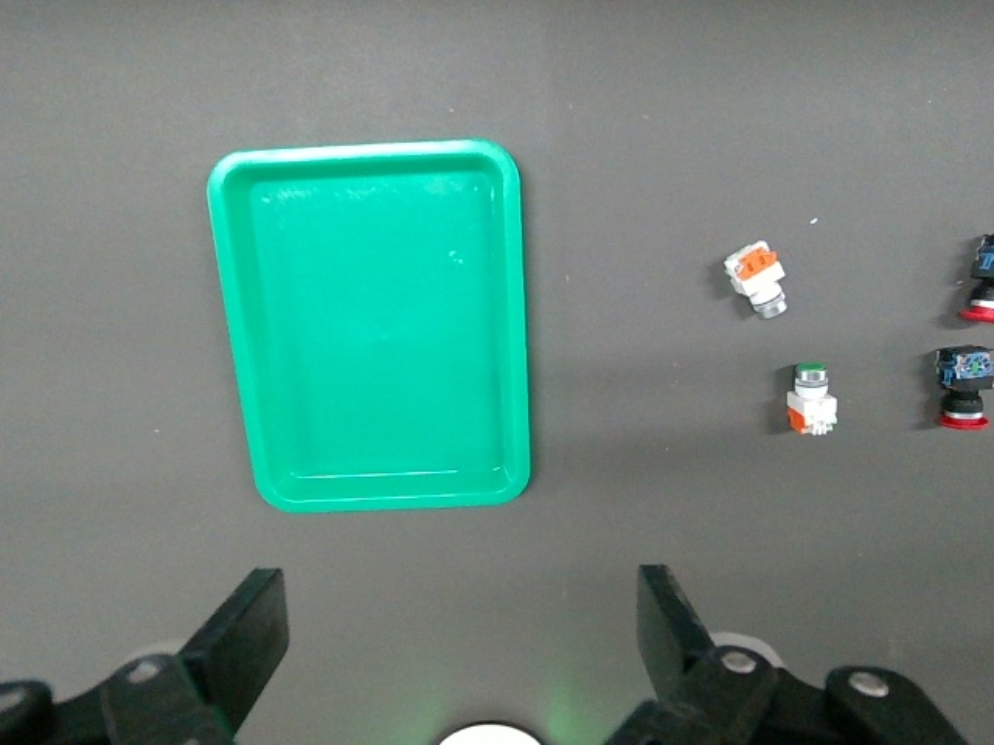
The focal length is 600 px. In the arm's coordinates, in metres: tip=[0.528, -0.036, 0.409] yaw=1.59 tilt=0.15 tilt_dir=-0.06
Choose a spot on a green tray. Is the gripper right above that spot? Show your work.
Green tray: at (370, 259)
Where the gripper would land: (495, 344)
Gap right in the image ≈ -0.111 m
Gap up in the image ≈ 0.080 m
Image right, in the arm's axes = (cos(yaw), sin(yaw)) = (cos(1.59), sin(1.59)) = (-0.019, 1.000)
Image up, in the arm's axes = (-sin(yaw), cos(yaw)) = (-1.000, -0.019)
Move = gap right × image right + gap up × image up = -0.111 × (-0.019, 1.000) + 0.080 × (-1.000, -0.019) = (-0.078, -0.113) m
Target = tip + move = (0.528, -0.036) + (-0.078, -0.113) = (0.450, -0.149) m
Distance to move = √((-0.078)² + (-0.113)²) = 0.137 m
Lined up (within 0.02 m)? 0.137 ≥ 0.02, so no
